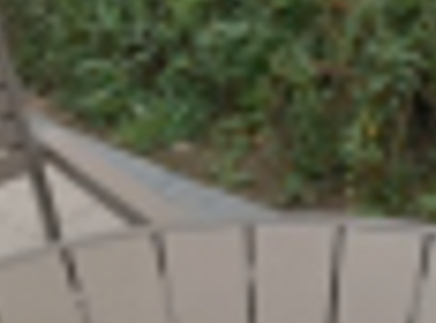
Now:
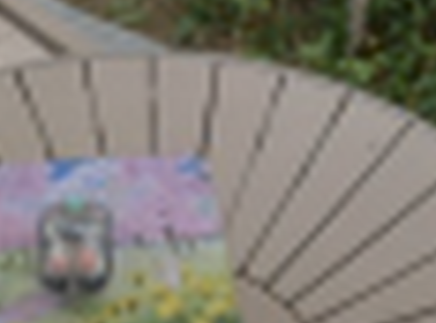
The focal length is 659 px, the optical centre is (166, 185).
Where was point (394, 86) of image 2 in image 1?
out of view
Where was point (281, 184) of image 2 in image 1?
out of view
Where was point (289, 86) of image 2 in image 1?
out of view
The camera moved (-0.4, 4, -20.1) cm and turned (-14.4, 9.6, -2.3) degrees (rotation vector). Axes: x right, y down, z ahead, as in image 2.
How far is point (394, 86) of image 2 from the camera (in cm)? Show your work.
In image 1: out of view, so can't triangulate
Depth ≈ 181.1 cm
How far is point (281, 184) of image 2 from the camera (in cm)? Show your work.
In image 1: out of view, so can't triangulate
Depth ≈ 60.7 cm
